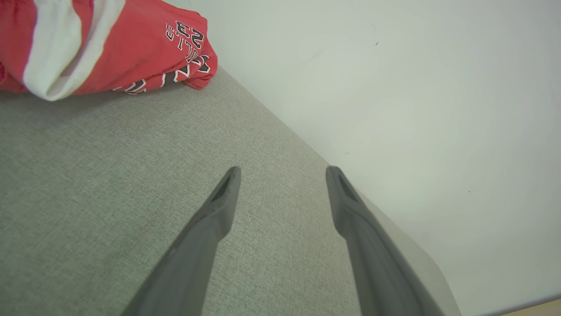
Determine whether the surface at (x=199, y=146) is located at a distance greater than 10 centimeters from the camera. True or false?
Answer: true
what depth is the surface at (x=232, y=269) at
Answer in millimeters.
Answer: 177 millimeters
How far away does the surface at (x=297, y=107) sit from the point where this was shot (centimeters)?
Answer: 58.4 centimeters
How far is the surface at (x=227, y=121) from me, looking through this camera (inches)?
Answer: 11.4 inches
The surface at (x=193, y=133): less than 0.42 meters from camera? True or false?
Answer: true
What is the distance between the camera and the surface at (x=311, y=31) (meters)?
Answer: 0.487 meters
